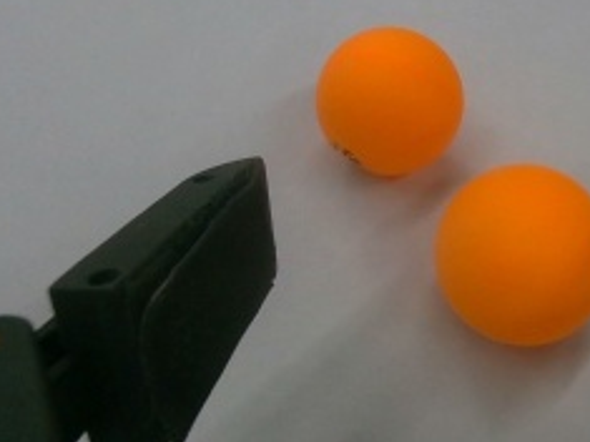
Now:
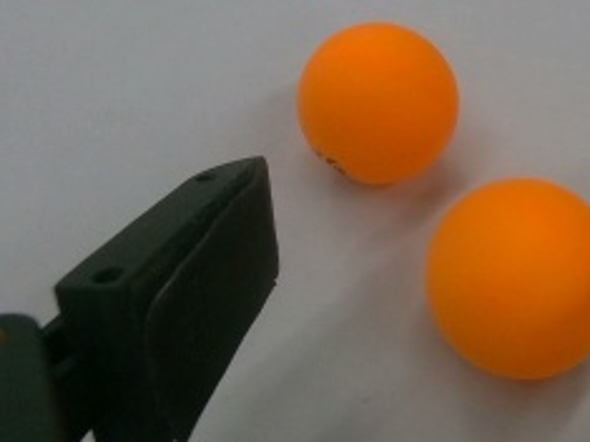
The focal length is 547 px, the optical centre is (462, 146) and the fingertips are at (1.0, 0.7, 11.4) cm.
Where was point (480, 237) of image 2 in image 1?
[485, 212]
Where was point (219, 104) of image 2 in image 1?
[239, 105]
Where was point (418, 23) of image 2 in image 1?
[427, 29]
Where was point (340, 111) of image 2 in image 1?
[356, 109]
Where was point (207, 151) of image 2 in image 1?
[228, 149]
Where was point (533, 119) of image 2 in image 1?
[534, 117]
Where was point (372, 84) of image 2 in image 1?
[386, 81]
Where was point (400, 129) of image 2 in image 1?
[412, 121]
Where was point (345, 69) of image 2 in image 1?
[360, 69]
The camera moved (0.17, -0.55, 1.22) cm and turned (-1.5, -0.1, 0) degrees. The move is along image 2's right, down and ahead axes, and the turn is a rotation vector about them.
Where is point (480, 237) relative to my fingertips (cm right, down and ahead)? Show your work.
Match in image 1: (485, 212)
Lens distortion: small
With the camera's turn undone = (485, 212) rotated by (1.5, 0.1, 0) degrees = (486, 198)
Parallax in y = 198 − 237 = -39 px
Pixels from centre = 198 − 146 = 52 px
Depth = (focal length × move down − pixels from centre × move ahead) ÷ parallax = (547 × (-0.55) − 52 × 1.22) ÷ (-39) = (-300.85 − 63.44) ÷ (-39) = -364.29 ÷ (-39) = 9.3 cm
Right of the camera = (x − centre x) × depth ÷ focal length = (480 − 462) × 9.3 ÷ 547 = 0.3 cm
Down from the camera = (y − centre y) × depth ÷ focal length = (237 − 146) × 9.3 ÷ 547 = 1.5 cm
From the fingertips = (right, down, depth) − fingertips = (0.3, 1.5, 9.3) − (1.0, 0.7, 11.4) = (-0.7, 0.8, -2.1) cm
Between the fingers? yes
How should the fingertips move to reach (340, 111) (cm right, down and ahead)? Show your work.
Match in image 1: (356, 109)
Lens distortion: small
With the camera's turn undone = (356, 109) rotated by (1.5, 0.1, 0) degrees = (357, 95)
Parallax in x = 357 − 340 = 17 px
Pixels from centre = 357 − 462 = -105 px
Depth = (focal length × move right − pixels from centre × move ahead) ÷ parallax = (547 × 0.17 − (-105) × 1.22) ÷ 17 = (92.99 − (-128.1)) ÷ 17 = 221.09 ÷ 17 = 13.0 cm
Right of the camera = (x − centre x) × depth ÷ focal length = (340 − 462) × 13.0 ÷ 547 = -2.9 cm
Down from the camera = (y − centre y) × depth ÷ focal length = (111 − 146) × 13.0 ÷ 547 = -0.8 cm
From the fingertips = (right, down, depth) − fingertips = (-2.9, -0.8, 13.0) − (1.0, 0.7, 11.4) = (-3.9, -1.5, 1.6) cm
Between the fingers? no
